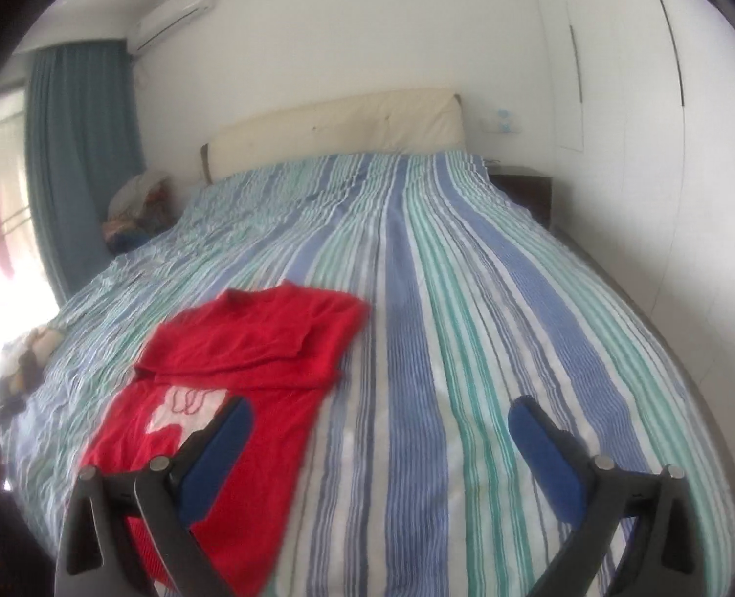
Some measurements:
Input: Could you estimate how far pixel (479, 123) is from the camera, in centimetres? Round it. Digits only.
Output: 152
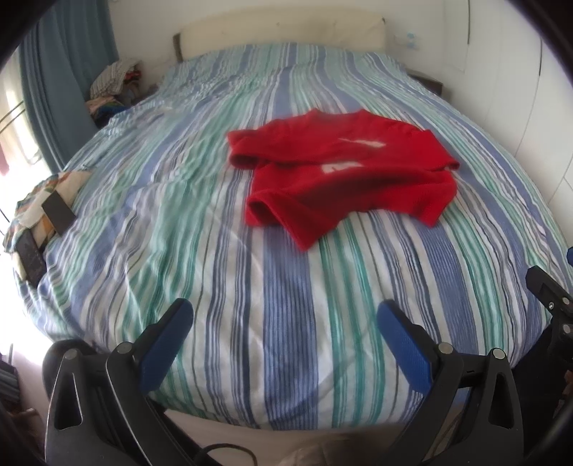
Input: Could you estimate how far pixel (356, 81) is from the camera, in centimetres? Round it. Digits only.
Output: 79
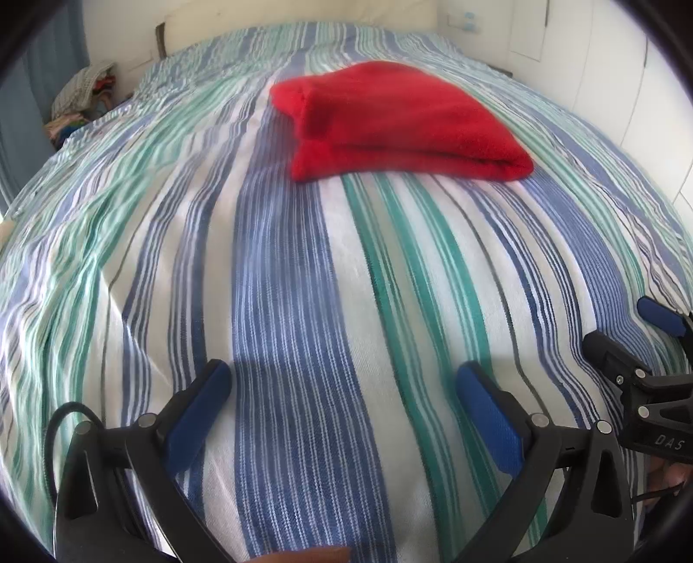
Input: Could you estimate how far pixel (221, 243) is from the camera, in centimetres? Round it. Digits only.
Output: 13
